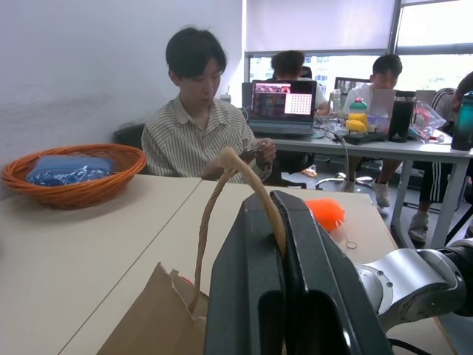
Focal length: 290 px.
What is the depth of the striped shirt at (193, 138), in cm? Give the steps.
Actual size ≈ 24.1 cm
Edges: (171, 99), (207, 163)
Size in pixels = sqrt((207 - 171)^2 + (163 - 99)^2) = 73 px
Distance = focal length * actual size / size in pixels = 290 * 24.1 / 73 = 95.7 cm
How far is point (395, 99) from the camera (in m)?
1.198
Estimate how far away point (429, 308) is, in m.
0.270
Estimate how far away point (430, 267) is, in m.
0.283
